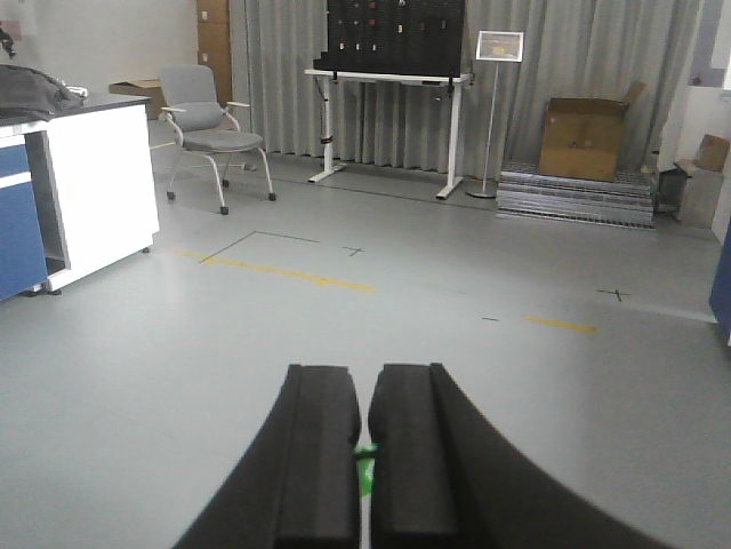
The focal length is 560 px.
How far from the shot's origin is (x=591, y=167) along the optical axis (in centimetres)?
384.0

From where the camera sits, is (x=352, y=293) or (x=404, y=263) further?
(x=404, y=263)

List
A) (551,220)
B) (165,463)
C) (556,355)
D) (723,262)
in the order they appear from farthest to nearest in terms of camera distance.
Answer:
1. (551,220)
2. (723,262)
3. (556,355)
4. (165,463)

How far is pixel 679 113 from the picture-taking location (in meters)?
4.015

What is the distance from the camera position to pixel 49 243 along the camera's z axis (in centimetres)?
246.8

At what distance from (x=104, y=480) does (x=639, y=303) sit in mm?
2225

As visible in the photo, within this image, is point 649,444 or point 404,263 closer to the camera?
point 649,444

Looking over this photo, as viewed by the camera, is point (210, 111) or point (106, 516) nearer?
point (106, 516)

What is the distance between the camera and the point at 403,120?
4.704m

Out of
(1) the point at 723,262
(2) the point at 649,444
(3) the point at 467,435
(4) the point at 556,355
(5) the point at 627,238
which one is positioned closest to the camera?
(3) the point at 467,435

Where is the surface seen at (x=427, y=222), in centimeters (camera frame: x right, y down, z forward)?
(40.0, -21.5, 357.1)

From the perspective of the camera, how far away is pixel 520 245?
322.6cm

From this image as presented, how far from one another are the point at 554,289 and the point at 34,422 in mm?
2141

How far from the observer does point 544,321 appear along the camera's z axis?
2361 mm

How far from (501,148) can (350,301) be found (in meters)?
2.540

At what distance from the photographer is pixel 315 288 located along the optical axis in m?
2.587

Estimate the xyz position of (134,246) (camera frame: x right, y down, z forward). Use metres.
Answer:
(-1.156, -0.050, 2.846)

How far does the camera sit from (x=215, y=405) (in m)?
1.770

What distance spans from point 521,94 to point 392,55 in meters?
1.132

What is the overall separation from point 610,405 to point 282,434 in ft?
6.462

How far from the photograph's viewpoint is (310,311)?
2.381 m

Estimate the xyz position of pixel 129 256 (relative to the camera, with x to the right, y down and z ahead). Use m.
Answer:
(-1.194, 0.002, 2.884)

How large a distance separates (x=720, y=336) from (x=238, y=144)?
109.89 inches
